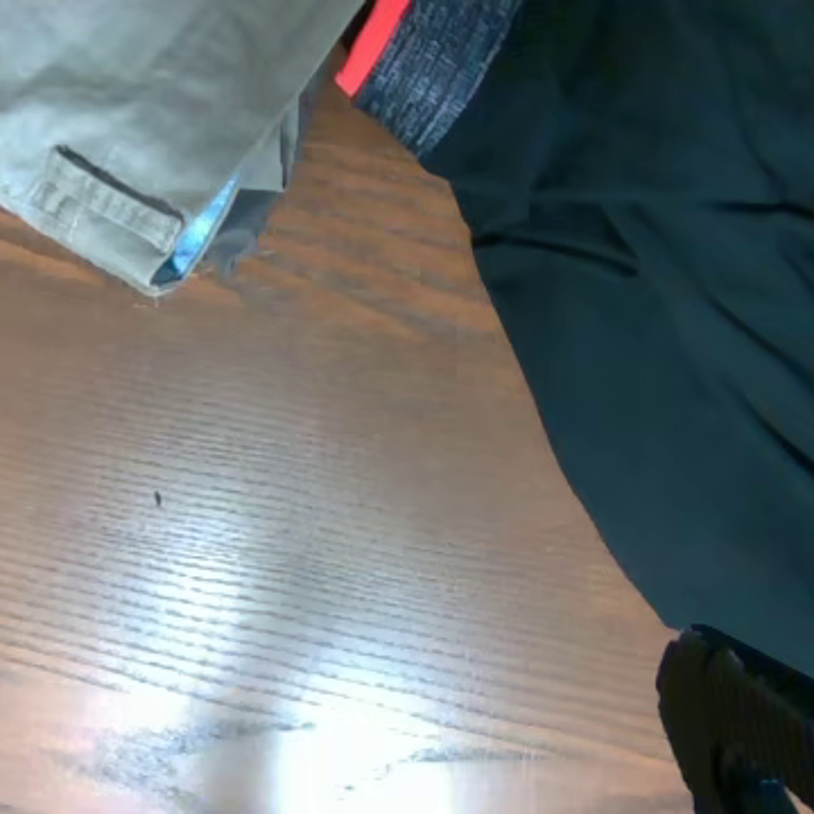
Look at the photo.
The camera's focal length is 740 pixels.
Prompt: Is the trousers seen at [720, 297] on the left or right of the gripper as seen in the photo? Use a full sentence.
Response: To line up with the trousers seen at [720, 297], the gripper must shift right.

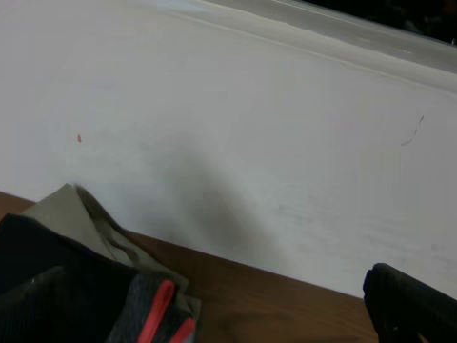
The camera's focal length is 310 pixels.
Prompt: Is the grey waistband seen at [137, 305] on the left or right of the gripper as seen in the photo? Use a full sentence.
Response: To line up with the grey waistband seen at [137, 305], the gripper must shift left.

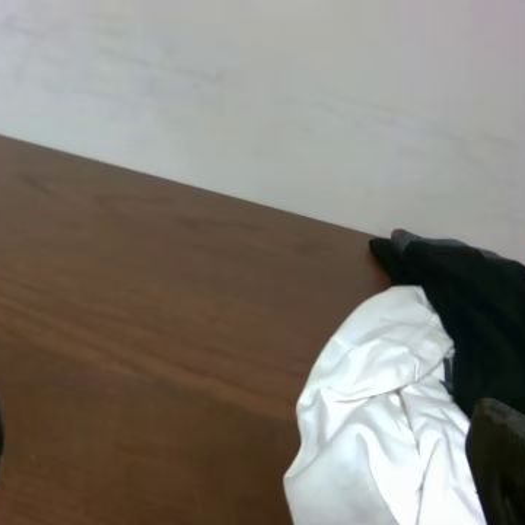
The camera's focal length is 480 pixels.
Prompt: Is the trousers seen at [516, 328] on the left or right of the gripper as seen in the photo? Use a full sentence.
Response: To line up with the trousers seen at [516, 328], the gripper must shift right.

